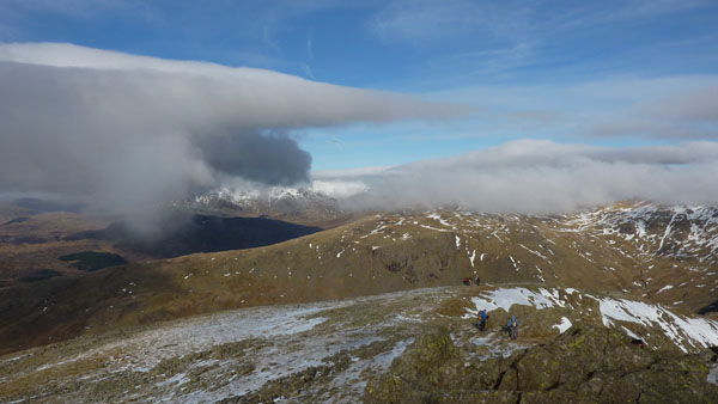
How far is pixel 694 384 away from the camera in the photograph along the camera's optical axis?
30.7ft

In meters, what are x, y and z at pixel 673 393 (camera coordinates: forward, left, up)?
(9.41, -8.41, -5.14)

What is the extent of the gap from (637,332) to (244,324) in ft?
175

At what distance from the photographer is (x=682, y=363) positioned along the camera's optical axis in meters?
10.2

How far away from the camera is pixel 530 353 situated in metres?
12.6

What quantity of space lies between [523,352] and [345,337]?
837 inches

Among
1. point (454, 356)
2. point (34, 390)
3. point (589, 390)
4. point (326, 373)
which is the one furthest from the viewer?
point (34, 390)

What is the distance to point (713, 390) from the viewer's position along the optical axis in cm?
904

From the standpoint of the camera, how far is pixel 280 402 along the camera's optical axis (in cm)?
1784

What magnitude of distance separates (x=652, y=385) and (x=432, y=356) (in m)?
8.42

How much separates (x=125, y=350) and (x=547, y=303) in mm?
61228

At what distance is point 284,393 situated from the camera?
18.7 m

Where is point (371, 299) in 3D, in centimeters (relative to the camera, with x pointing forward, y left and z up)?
(6347, -227, -1761)

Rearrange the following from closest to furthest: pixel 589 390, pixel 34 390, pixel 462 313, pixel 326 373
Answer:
pixel 589 390
pixel 326 373
pixel 34 390
pixel 462 313

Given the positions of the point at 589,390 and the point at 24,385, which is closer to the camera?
the point at 589,390

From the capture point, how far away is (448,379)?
1351 centimetres

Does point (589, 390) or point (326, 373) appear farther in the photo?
point (326, 373)

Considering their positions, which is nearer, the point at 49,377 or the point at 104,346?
the point at 49,377

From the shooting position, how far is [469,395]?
10711 mm

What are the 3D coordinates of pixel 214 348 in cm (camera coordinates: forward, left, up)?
(3356, 1377, -1400)

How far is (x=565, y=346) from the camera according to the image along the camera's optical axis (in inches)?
508

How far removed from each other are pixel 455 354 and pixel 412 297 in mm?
42558

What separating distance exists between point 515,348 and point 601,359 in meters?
11.6
